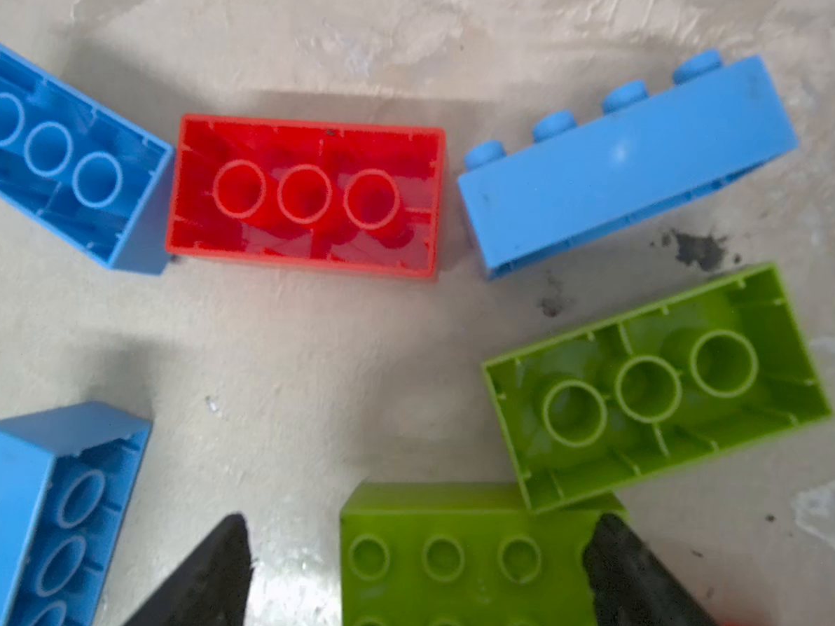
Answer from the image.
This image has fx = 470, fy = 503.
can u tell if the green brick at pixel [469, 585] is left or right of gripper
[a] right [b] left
[a] right
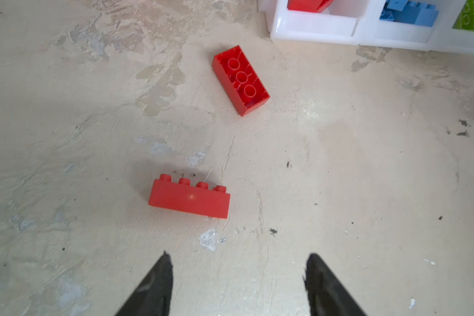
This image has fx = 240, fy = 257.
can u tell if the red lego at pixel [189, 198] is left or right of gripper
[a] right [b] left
[b] left
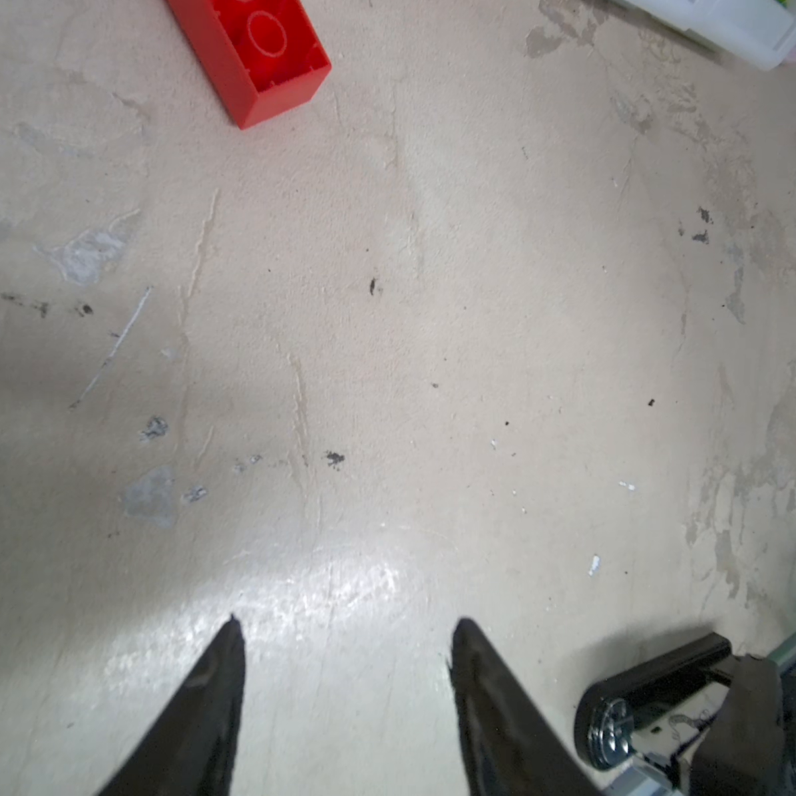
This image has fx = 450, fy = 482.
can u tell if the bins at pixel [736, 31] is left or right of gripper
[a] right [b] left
[a] right
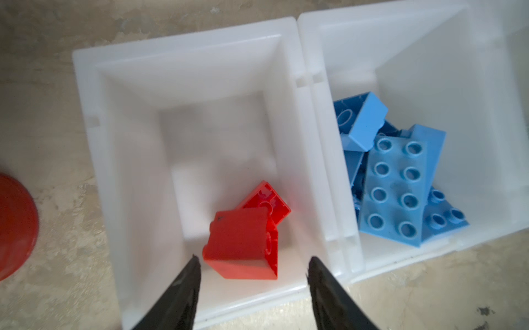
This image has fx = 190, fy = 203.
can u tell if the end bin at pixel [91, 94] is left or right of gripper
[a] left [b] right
[a] left
